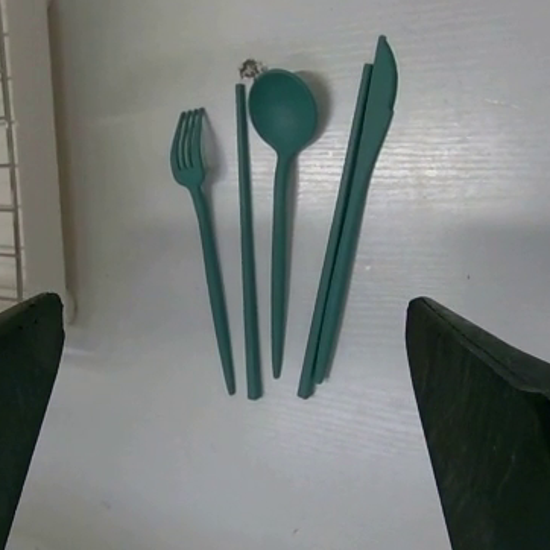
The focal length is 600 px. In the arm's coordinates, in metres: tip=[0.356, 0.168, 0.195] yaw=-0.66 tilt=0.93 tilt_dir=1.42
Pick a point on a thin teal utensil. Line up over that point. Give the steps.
Thin teal utensil: pixel (382, 93)
Spot straight below the gripper: (440, 242)
Gap right in the picture ~ -0.030 m
Gap up in the picture ~ 0.074 m
Picture right, in the arm's axes = (cos(yaw), sin(yaw)) = (cos(-0.66), sin(-0.66)) = (0.790, -0.613)
Picture up, in the arm's axes = (-sin(yaw), cos(yaw)) = (0.613, 0.790)
Move = gap right * picture right + gap up * picture up = -0.030 * (0.790, -0.613) + 0.074 * (0.613, 0.790) = (0.022, 0.077) m
New position = tip + move = (0.356, 0.168) + (0.022, 0.077) = (0.378, 0.245) m
Length of the move = sqrt(0.022**2 + 0.077**2) = 0.080 m
Already lined up (within 0.02 m)? 0.080 >= 0.02, so no
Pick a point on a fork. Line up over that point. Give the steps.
Fork: pixel (186, 146)
Spot straight below the gripper: (440, 242)
Gap right in the picture ~ -0.150 m
Gap up in the picture ~ 0.050 m
Picture right, in the arm's axes = (cos(yaw), sin(yaw)) = (cos(-0.66), sin(-0.66)) = (0.790, -0.613)
Picture up, in the arm's axes = (-sin(yaw), cos(yaw)) = (0.613, 0.790)
Move = gap right * picture right + gap up * picture up = -0.150 * (0.790, -0.613) + 0.050 * (0.613, 0.790) = (-0.088, 0.131) m
New position = tip + move = (0.356, 0.168) + (-0.088, 0.131) = (0.268, 0.299) m
Length of the move = sqrt((-0.088)**2 + 0.131**2) = 0.158 m
Already lined up (within 0.02 m)? 0.158 >= 0.02, so no
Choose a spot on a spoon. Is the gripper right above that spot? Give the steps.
Spoon: pixel (283, 111)
Spot straight below the gripper: (440, 242)
Gap right in the picture ~ -0.081 m
Gap up in the picture ~ 0.066 m
Picture right, in the arm's axes = (cos(yaw), sin(yaw)) = (cos(-0.66), sin(-0.66)) = (0.790, -0.613)
Picture up, in the arm's axes = (-sin(yaw), cos(yaw)) = (0.613, 0.790)
Move = gap right * picture right + gap up * picture up = -0.081 * (0.790, -0.613) + 0.066 * (0.613, 0.790) = (-0.024, 0.102) m
New position = tip + move = (0.356, 0.168) + (-0.024, 0.102) = (0.332, 0.270) m
Length of the move = sqrt((-0.024)**2 + 0.102**2) = 0.105 m
Lined up (within 0.02 m)? 0.105 >= 0.02, so no
